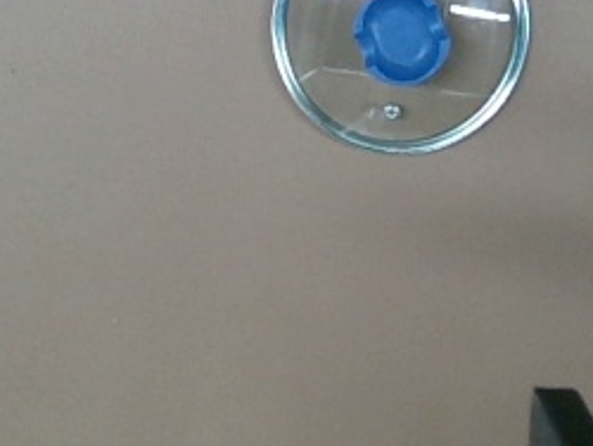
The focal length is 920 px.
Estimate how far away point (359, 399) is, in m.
0.674
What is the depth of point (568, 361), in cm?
66.1
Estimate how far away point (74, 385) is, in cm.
68.4
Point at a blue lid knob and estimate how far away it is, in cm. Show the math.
Pixel: (402, 36)
Opposite edges: (364, 53), (442, 20)
Size in the image = √((442 − 364)² + (53 − 20)²) = 85 px
Actual size ≈ 5.3 cm
Depth = focal length × actual size / size in the image = 920 × 5.3 / 85 = 57.4 cm
